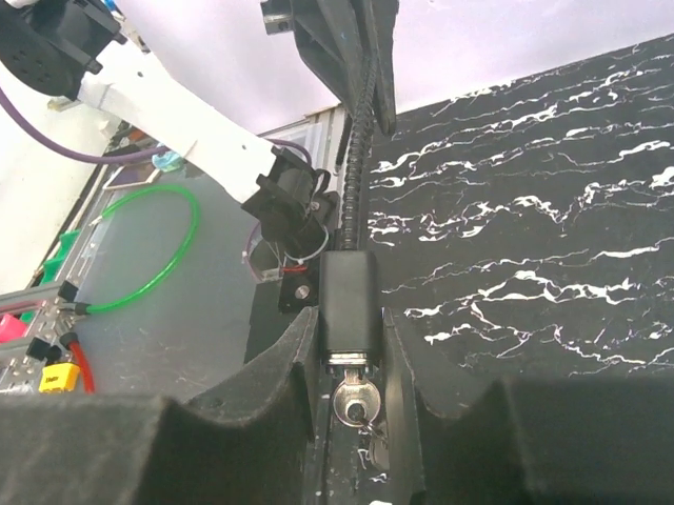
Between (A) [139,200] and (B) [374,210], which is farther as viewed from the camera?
(A) [139,200]

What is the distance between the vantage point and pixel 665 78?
56.1 centimetres

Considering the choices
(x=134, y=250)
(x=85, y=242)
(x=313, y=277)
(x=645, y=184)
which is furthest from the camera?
(x=85, y=242)

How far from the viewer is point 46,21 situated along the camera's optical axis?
41.4 centimetres

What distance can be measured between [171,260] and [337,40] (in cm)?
60.6

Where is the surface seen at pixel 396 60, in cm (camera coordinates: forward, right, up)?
(73.7, 9.7, 31.1)

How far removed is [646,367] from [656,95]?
36.9cm

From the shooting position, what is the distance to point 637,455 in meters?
0.031

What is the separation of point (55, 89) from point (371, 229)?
37.5 cm

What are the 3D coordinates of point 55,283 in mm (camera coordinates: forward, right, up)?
(805, -484, -54)

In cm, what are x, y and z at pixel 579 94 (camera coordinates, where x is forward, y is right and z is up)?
(60.4, 33.1, 21.6)

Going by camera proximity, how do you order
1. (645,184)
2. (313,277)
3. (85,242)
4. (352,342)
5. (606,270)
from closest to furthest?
1. (352,342)
2. (606,270)
3. (645,184)
4. (313,277)
5. (85,242)

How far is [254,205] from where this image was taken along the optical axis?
1.764 feet

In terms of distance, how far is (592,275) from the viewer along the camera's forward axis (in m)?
0.447

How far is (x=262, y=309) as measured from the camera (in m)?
0.604

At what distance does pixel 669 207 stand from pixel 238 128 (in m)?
0.467

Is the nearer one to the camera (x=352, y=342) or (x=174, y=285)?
(x=352, y=342)

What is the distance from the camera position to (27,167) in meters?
2.193

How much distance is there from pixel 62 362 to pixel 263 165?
45.0cm

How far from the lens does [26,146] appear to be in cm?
221.5

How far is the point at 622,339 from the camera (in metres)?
0.400

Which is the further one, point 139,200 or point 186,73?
point 139,200

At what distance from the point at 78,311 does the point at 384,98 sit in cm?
71.1
